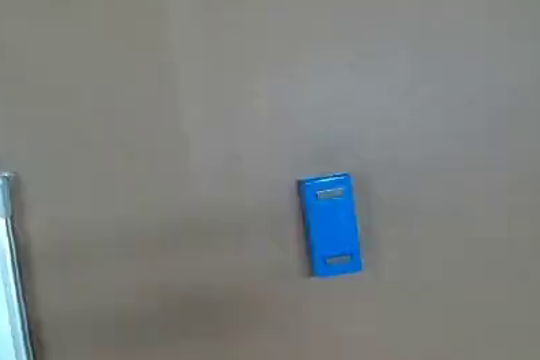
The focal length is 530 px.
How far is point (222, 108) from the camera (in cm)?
58.2
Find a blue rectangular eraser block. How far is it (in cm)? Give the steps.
Location: (326, 195)
Opposite edges: (324, 175), (336, 274)
Span in the image = √((336 - 324)² + (274 - 175)²) = 100 px
True span ≈ 10.9 cm
Distance from the camera = focal length × true span / span in the image = 530 × 10.9 / 100 = 57.8 cm
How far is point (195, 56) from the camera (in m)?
0.575
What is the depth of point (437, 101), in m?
0.583
